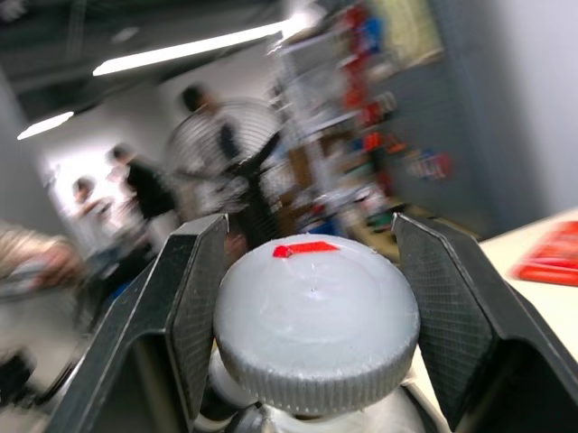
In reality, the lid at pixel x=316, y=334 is 4.5 centimeters wide.
